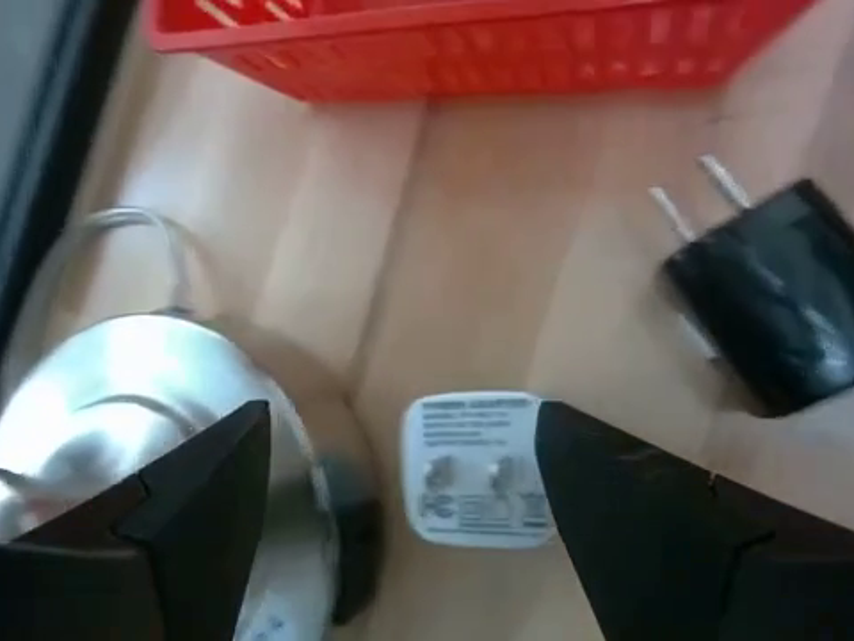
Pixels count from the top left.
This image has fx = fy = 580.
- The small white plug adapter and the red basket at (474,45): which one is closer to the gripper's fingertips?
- the small white plug adapter
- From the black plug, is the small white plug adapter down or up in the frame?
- down
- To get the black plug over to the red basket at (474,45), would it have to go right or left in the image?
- left
